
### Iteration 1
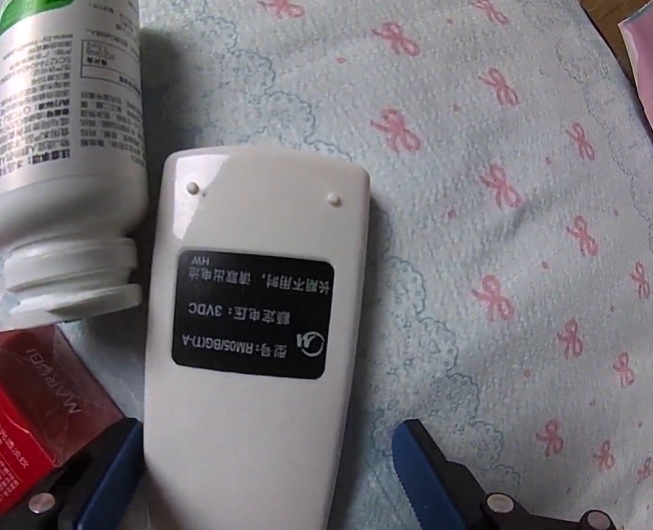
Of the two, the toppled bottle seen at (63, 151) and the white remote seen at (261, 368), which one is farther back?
white remote
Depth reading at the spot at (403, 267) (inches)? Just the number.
4
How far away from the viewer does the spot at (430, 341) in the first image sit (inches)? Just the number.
4

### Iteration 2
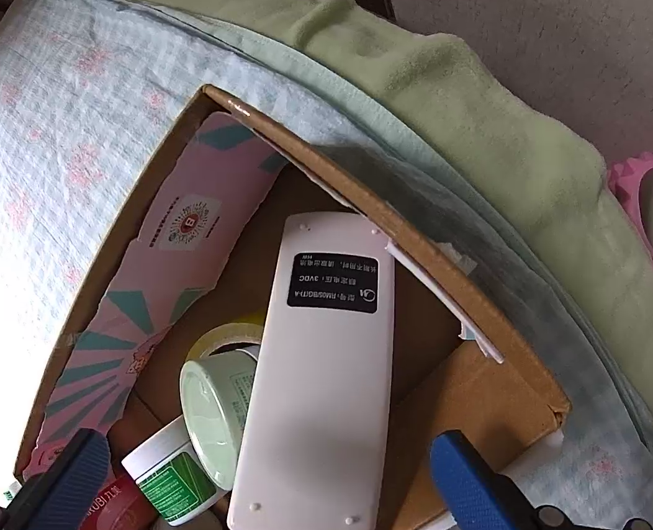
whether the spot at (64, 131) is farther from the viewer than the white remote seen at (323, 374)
Yes.
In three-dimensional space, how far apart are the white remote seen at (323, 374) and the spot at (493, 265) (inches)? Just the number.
4
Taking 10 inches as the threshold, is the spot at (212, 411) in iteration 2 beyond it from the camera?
No.
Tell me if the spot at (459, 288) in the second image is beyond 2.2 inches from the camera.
Yes.
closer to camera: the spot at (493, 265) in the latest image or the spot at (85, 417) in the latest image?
spot at (493, 265) in the latest image
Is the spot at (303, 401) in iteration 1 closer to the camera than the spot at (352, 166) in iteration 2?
Yes.
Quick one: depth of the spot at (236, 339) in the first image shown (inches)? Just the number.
4
